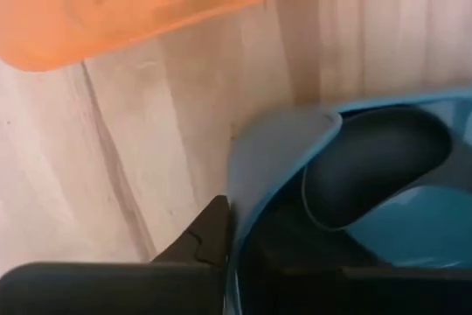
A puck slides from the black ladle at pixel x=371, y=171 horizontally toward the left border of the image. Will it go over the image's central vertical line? yes
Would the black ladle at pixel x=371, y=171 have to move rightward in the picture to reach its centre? no
